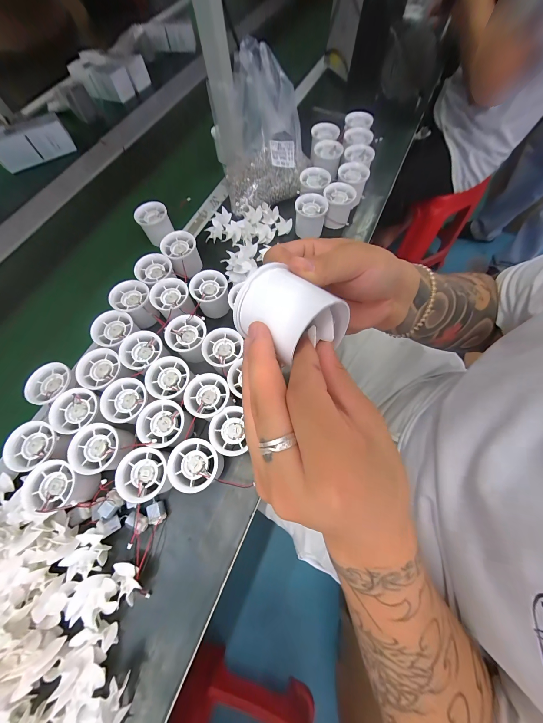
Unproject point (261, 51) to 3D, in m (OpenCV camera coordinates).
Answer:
(-0.015, -0.467, 0.376)

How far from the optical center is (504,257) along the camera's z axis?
1213 millimetres

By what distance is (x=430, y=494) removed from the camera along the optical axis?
0.259 metres

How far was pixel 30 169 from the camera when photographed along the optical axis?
614 mm

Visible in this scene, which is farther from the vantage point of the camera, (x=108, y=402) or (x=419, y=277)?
(x=108, y=402)

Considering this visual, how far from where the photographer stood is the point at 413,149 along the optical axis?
24.79 inches

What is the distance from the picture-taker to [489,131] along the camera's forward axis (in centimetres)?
74.5

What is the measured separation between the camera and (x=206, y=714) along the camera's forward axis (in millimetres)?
617

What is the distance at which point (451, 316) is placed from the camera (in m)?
0.272

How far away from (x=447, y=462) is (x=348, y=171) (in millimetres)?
511

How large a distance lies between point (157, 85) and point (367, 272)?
1.236m

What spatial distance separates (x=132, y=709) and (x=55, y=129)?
1006mm

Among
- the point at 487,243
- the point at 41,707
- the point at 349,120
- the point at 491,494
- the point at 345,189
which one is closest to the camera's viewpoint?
the point at 491,494

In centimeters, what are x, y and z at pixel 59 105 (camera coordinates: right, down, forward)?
(-57.7, -69.6, 67.9)

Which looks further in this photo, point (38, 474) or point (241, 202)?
point (241, 202)

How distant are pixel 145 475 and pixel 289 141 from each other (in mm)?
590

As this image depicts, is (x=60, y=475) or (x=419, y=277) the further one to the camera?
(x=60, y=475)

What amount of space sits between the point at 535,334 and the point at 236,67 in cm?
54.7

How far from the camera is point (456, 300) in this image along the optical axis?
0.873ft

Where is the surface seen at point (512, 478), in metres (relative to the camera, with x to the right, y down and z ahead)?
(0.184, 0.090, 0.191)

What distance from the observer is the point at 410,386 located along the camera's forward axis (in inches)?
17.28

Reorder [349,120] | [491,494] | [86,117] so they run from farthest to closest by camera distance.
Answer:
1. [86,117]
2. [349,120]
3. [491,494]

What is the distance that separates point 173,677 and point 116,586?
10.7 cm
